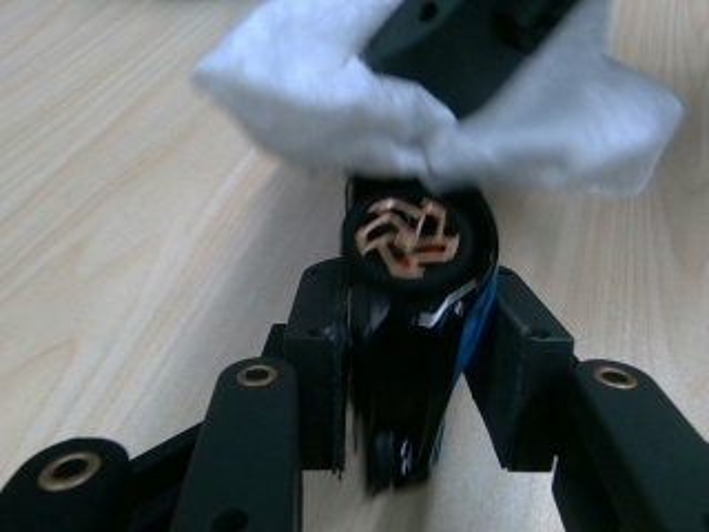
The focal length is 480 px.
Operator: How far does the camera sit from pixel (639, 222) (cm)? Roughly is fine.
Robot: Depth: 17 centimeters.
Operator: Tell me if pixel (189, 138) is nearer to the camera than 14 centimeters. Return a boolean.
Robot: False
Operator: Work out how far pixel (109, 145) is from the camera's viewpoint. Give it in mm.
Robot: The camera is 186 millimeters from pixel (109, 145).
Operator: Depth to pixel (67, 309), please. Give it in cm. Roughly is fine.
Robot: 14 centimeters.
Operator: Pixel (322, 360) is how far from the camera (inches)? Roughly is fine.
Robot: Depth: 3 inches.
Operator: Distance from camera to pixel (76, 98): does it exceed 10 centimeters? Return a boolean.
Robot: True
